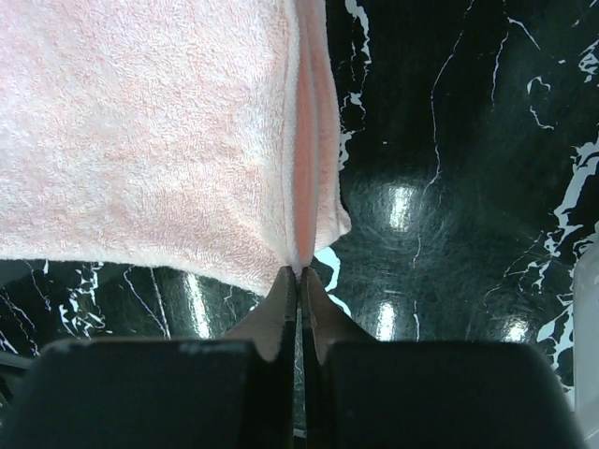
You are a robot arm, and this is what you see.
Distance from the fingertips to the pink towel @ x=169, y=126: 10.1 cm.
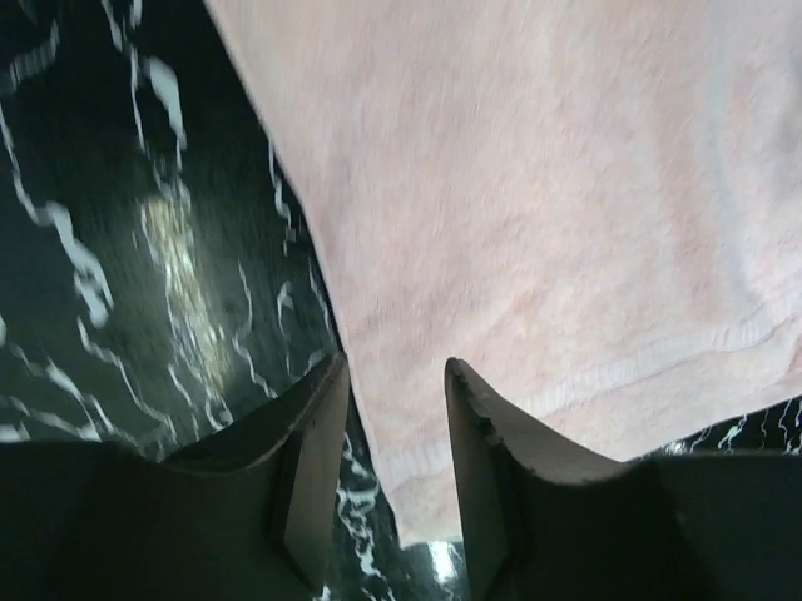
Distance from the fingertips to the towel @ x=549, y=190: 15.6 cm.
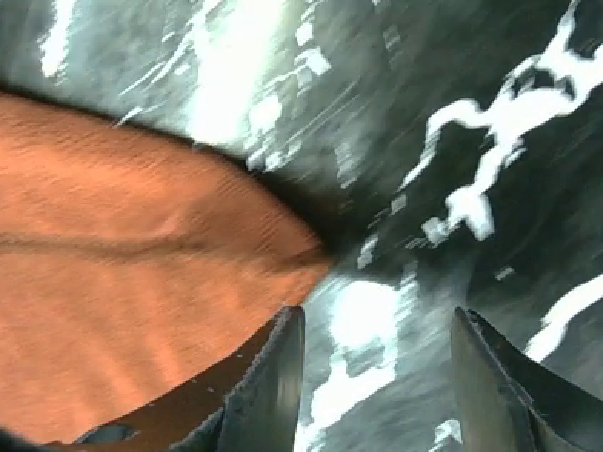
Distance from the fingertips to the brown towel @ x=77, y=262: 9.9 cm.
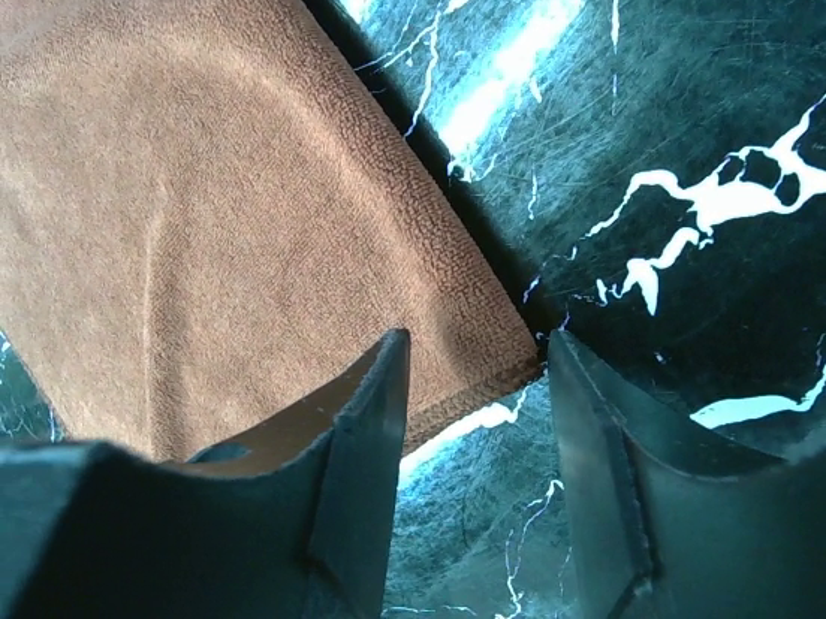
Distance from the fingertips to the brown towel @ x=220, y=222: 11.0 cm.
